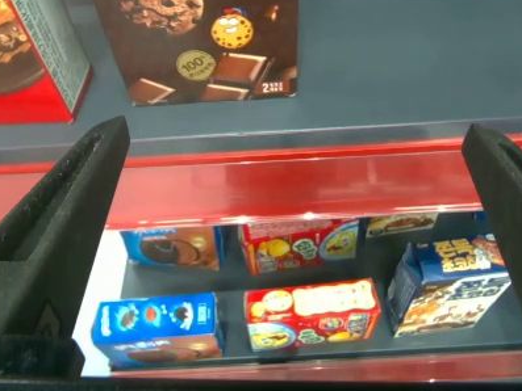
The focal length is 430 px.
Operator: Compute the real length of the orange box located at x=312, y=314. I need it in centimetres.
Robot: approximately 13.9 cm
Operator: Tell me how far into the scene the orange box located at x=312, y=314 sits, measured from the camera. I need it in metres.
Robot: approximately 0.449 m
